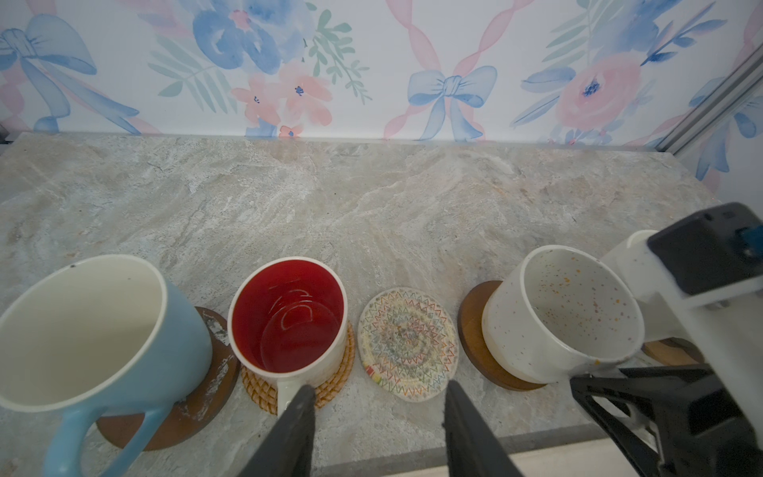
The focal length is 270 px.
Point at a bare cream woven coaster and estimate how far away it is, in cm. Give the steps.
Position in the image: (408, 342)
Edge pixels: (360, 359), (454, 331)
Apparent size = sqrt((454 - 360)^2 + (359 - 331)^2) = 98 px
Physical size ≈ 10.1 cm
Depth = focal length * physical size / apparent size = 270 * 10.1 / 98 = 27.8 cm
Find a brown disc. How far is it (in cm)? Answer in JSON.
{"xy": [206, 396], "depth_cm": 22.5}
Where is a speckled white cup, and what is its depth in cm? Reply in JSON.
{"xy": [557, 314], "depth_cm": 26.7}
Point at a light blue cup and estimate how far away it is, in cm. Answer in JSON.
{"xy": [95, 326], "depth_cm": 18.9}
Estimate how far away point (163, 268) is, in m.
0.294
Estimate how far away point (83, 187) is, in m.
0.340
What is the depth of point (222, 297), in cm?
28.3
